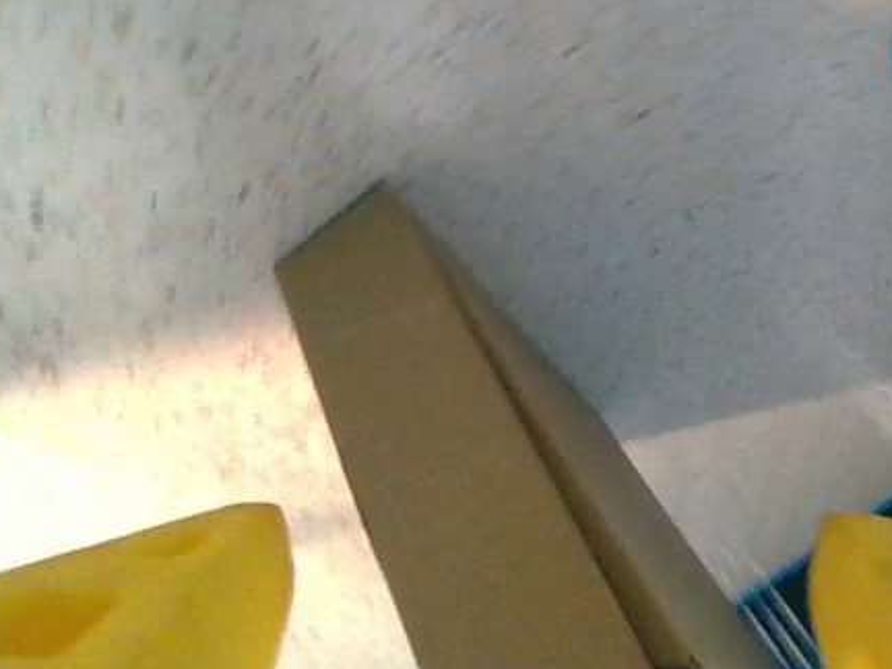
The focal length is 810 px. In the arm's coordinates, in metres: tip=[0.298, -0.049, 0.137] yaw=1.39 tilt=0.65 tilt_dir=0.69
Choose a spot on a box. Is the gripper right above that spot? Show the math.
Box: pixel (550, 593)
Spot straight below the gripper: (238, 8)
Offset right in the image: about 0.008 m
Offset up in the image: about -0.064 m
Image right, in the arm's axes = (cos(yaw), sin(yaw)) = (cos(1.39), sin(1.39)) = (0.180, 0.984)
Image up, in the arm's axes = (-sin(yaw), cos(yaw)) = (-0.984, 0.180)
Move = offset right * image right + offset up * image up = 0.008 * (0.180, 0.984) + (-0.064) * (-0.984, 0.180) = (0.064, -0.004) m
New position = tip + move = (0.298, -0.049) + (0.064, -0.004) = (0.362, -0.053) m
Length of the move = sqrt(0.064^2 + (-0.004)^2) = 0.064 m
Lined up (within 0.02 m)? 0.064 >= 0.02, so no
